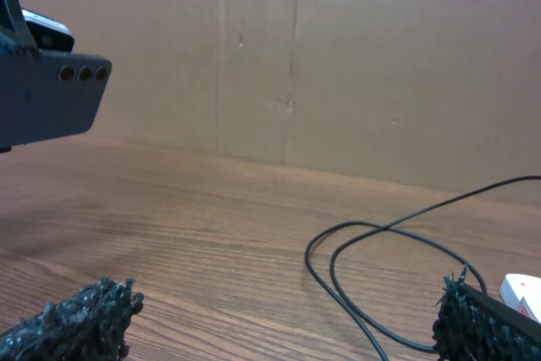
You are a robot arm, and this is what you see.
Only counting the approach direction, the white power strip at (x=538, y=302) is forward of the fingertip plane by 14.0 cm.
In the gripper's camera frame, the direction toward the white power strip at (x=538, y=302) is down.
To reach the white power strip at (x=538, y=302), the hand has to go right.
